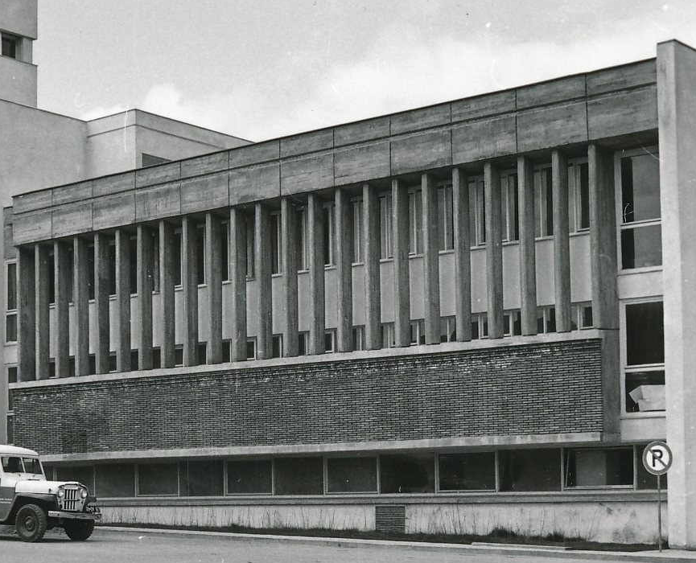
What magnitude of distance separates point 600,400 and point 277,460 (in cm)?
1120

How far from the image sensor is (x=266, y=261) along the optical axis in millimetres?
40953

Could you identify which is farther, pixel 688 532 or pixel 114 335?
pixel 114 335

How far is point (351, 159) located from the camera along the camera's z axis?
38653 millimetres

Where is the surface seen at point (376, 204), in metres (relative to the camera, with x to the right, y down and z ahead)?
(0.76, -2.03, 38.49)

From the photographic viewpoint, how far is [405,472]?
121 ft

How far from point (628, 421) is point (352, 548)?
22.3ft

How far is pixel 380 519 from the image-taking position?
37.1m

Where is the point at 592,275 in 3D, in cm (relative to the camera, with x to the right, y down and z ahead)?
(554, -13, 3315)

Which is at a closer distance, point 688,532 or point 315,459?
point 688,532

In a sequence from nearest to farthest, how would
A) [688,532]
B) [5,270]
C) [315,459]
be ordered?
1. [688,532]
2. [315,459]
3. [5,270]

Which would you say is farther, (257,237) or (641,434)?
(257,237)

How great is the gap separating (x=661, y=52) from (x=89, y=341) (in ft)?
70.2

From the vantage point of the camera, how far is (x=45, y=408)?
45.9 metres

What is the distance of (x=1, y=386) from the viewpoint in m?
47.7

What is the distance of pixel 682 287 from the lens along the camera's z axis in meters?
31.8

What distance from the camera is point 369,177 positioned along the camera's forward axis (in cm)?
3810

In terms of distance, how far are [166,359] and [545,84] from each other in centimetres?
1503

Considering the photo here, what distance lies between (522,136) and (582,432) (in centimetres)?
727

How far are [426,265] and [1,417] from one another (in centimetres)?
1817

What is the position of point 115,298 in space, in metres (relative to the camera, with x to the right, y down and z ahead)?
(-7.34, 0.54, 45.23)

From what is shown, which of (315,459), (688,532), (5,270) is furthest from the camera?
(5,270)

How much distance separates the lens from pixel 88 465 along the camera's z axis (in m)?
45.5
